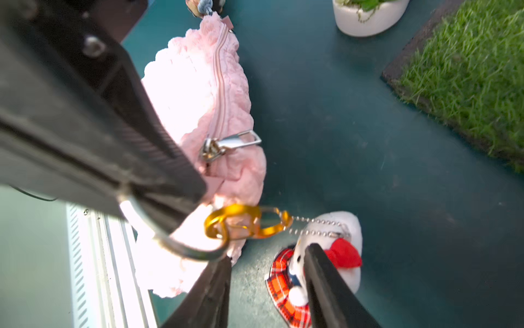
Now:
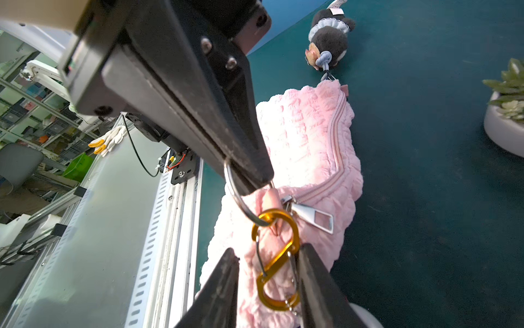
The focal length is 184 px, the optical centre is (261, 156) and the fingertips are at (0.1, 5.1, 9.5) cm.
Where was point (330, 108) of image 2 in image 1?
[213, 41]
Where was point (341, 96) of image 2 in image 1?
[222, 26]
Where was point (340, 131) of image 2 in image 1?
[222, 57]
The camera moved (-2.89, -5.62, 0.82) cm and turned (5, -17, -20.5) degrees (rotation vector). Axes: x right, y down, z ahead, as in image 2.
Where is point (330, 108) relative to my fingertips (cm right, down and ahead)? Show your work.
Same point in image 1: (213, 41)
Lens distortion: small, but non-square pixels can throw off triangulation
Depth ~ 22.4 cm
Right of the camera ~ 8.4 cm
Down from the camera ~ -5.4 cm
From the fingertips = (right, down, depth) - fingertips = (8.4, -5.4, 22.4) - (0.1, 5.1, 9.5) = (8.3, -10.5, 12.9) cm
Between the fingers? no
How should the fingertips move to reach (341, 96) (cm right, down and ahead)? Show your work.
Same point in image 1: (222, 26)
Lens distortion: small, but non-square pixels can throw off triangulation
Depth ~ 23.2 cm
Right of the camera ~ 10.1 cm
Down from the camera ~ -7.0 cm
From the fingertips = (right, down, depth) - fingertips = (10.1, -7.0, 23.2) - (0.1, 5.1, 9.5) = (10.0, -12.1, 13.7) cm
Between the fingers? no
